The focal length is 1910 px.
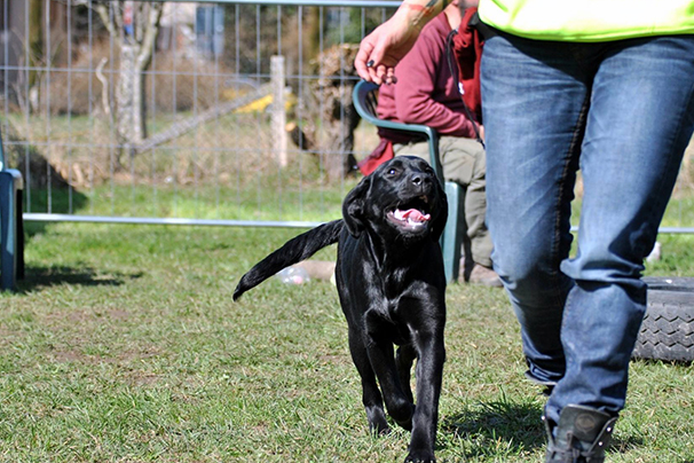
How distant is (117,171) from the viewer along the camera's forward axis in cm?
1669

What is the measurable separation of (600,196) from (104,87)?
14.1m

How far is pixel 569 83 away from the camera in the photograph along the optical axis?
466 cm

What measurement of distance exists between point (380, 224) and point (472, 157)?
6.34m

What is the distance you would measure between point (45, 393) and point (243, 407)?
0.91 m

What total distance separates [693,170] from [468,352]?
9.73m

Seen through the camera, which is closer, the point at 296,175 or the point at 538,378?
the point at 538,378

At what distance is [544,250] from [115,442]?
5.71 feet

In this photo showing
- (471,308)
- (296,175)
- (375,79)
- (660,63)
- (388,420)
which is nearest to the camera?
(660,63)

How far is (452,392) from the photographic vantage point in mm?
7211

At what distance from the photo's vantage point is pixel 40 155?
1677 centimetres

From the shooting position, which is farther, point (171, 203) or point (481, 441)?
point (171, 203)

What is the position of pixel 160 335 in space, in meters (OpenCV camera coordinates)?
(-0.91, 0.51, 9.32)

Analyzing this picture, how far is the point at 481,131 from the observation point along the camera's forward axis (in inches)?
483

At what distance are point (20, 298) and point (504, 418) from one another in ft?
17.4

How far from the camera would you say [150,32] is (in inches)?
975

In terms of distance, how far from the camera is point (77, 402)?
6895 mm

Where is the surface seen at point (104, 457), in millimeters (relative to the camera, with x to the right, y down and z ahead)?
(-725, 677, 5704)

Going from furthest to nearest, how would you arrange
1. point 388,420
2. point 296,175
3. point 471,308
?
point 296,175 → point 471,308 → point 388,420

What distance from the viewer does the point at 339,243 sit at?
268 inches

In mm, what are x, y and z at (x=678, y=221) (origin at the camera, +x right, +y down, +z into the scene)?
(2863, -84, 16452)

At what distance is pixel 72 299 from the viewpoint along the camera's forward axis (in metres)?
11.1

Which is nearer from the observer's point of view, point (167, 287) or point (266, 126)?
point (167, 287)
